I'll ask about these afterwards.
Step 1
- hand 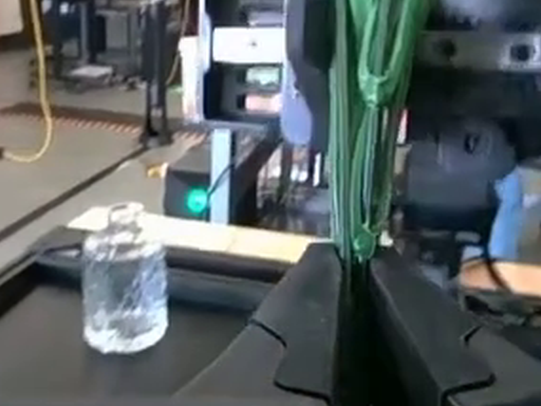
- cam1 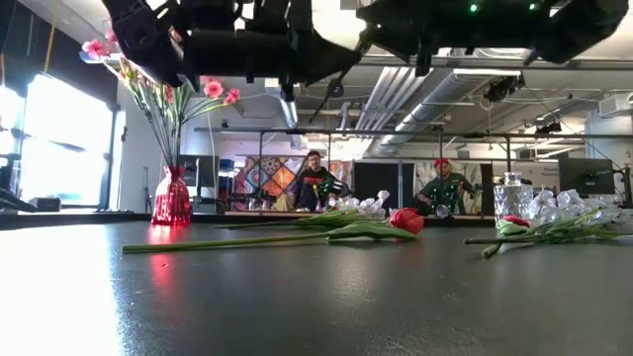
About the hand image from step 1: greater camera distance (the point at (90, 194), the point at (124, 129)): The point at (124, 129)
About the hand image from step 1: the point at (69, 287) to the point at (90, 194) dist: 2.719 m
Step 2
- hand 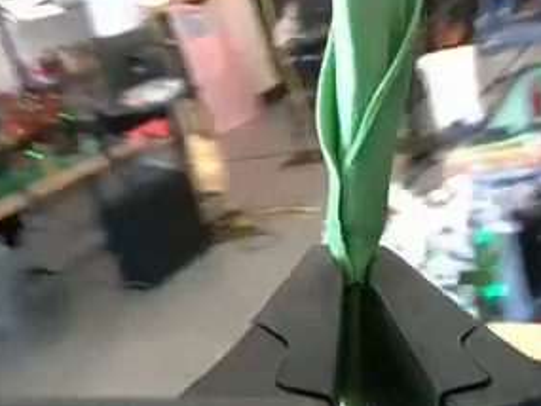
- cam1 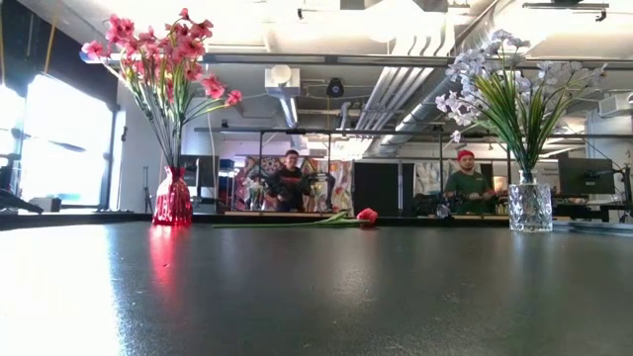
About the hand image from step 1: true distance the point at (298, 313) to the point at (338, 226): 0.028 m
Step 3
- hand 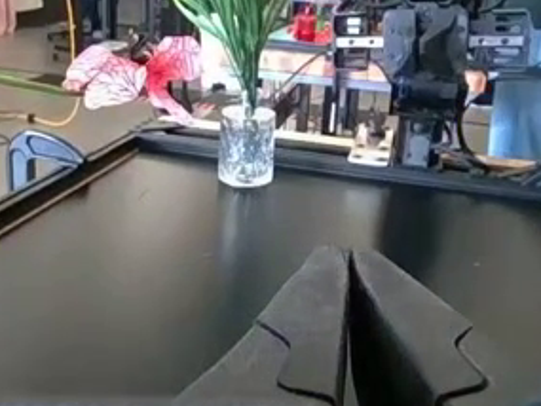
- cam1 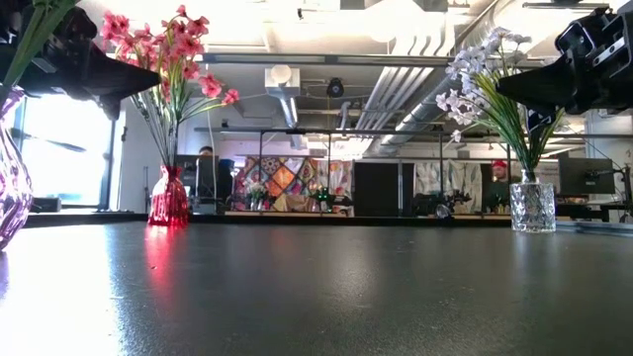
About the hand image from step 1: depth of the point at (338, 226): 0.102 m
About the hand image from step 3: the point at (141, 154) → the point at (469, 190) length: 0.409 m
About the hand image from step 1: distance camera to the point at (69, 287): 0.579 m
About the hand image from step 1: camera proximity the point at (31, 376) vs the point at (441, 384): The point at (441, 384)
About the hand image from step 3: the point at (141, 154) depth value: 0.787 m
